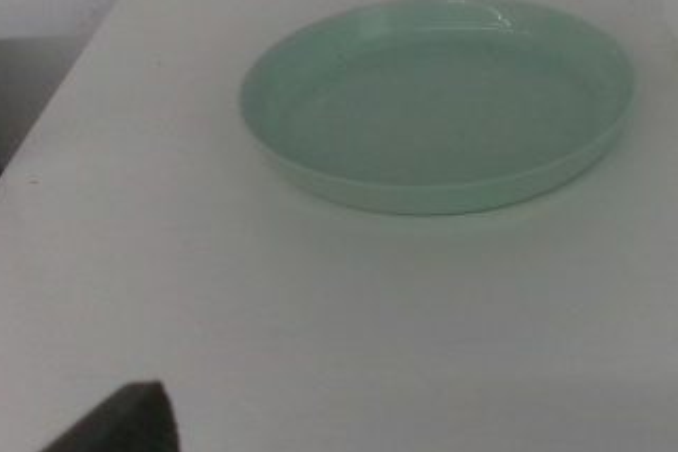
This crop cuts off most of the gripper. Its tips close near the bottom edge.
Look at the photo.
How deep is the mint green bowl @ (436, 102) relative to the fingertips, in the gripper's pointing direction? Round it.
Approx. 0.36 m.
